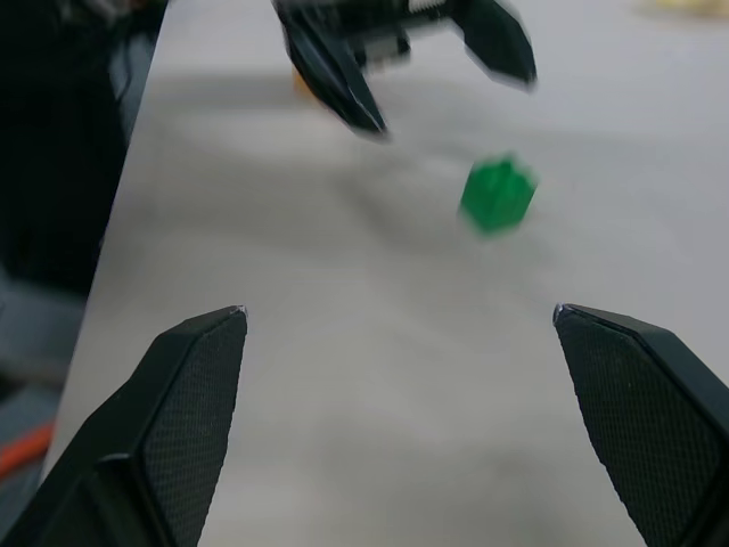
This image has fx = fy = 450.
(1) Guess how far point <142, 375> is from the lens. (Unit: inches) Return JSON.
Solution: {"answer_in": 2.6}
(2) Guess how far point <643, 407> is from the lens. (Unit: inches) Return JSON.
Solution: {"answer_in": 2.8}
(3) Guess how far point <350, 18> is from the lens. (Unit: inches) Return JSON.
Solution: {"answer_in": 8.7}
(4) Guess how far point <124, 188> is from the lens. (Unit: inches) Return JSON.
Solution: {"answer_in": 11.9}
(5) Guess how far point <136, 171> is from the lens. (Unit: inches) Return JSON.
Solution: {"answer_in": 12.4}
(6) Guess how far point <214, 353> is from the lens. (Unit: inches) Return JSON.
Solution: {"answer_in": 3.2}
